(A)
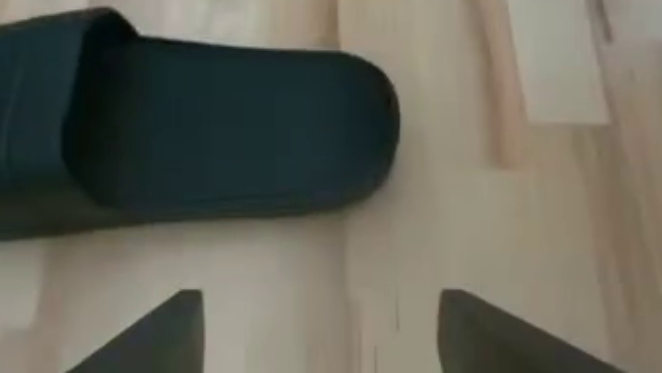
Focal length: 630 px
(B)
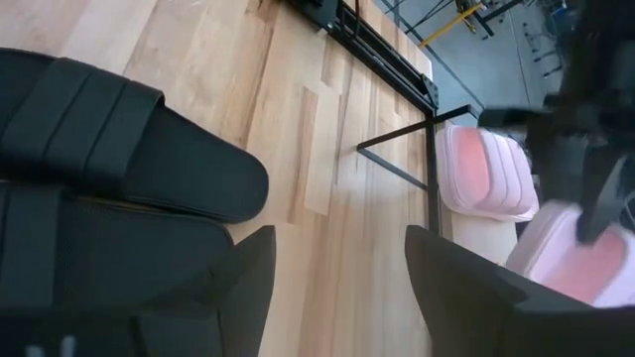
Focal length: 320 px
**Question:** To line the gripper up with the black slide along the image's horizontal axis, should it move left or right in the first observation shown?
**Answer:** left

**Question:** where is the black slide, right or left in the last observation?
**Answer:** left

